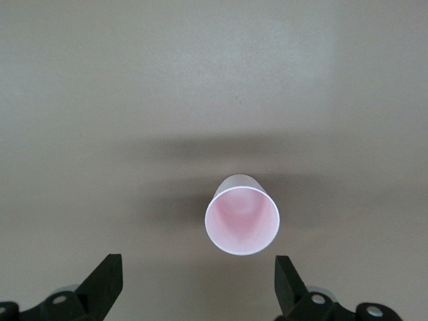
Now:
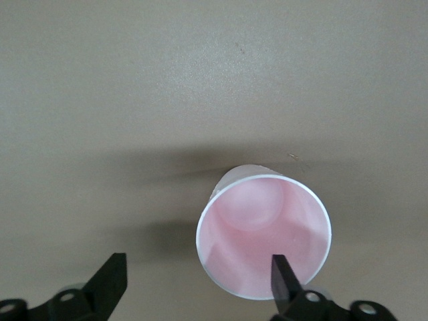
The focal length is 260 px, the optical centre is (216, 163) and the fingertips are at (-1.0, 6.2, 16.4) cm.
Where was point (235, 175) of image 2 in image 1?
[231, 183]
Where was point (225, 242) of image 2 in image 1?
[222, 222]
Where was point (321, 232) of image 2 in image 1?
[275, 225]
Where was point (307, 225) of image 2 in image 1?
[271, 220]
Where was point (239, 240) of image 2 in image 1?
[230, 221]
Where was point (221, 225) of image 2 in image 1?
[220, 212]
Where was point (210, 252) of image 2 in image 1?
[213, 228]
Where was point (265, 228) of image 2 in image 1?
[248, 215]
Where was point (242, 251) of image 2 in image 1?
[230, 226]
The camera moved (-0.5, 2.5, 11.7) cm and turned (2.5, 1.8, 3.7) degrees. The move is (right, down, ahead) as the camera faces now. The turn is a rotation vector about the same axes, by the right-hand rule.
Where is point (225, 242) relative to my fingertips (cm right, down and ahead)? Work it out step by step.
Match in image 1: (222, 222)
Lens distortion: small
Without the rotation = (222, 222) rotated by (-2.5, -1.8, -3.7) degrees = (218, 234)
Parallax in y = 234 - 242 = -8 px, too small to triangulate
Depth by eye: about 19.2 cm
Right of the camera = (x - centre x) * depth / focal length = (225 - 216) * 19.2 / 260 = 0.7 cm
Down from the camera = (y - centre y) * depth / focal length = (242 - 163) * 19.2 / 260 = 5.8 cm
From the fingertips = (right, down, depth) - fingertips = (0.7, 5.8, 19.2) - (-1.0, 6.2, 16.4) = (1.7, -0.4, 2.8) cm
Between the fingers? no
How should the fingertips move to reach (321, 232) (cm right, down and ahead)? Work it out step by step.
Match in image 1: (275, 225)
Lens distortion: small
Without the rotation = (275, 225) rotated by (-2.5, -1.8, -3.7) degrees = (271, 233)
Parallax in x = 271 - 321 = -50 px
Pixels from centre = 271 - 216 = 55 px
Depth = (focal length * move right - pixels from centre * move ahead) / parallax = (260 * (-0.5) - 55 * 11.7) / (-50) = (-130 - 643.5) / (-50) = -773.5 / (-50) = 15.5 cm
Right of the camera = (x - centre x) * depth / focal length = (321 - 216) * 15.5 / 260 = 6.3 cm
Down from the camera = (y - centre y) * depth / focal length = (232 - 163) * 15.5 / 260 = 4.1 cm
From the fingertips = (right, down, depth) - fingertips = (6.3, 4.1, 15.5) - (-1.0, 6.2, 16.4) = (7.3, -2.1, -0.9) cm
Between the fingers? no
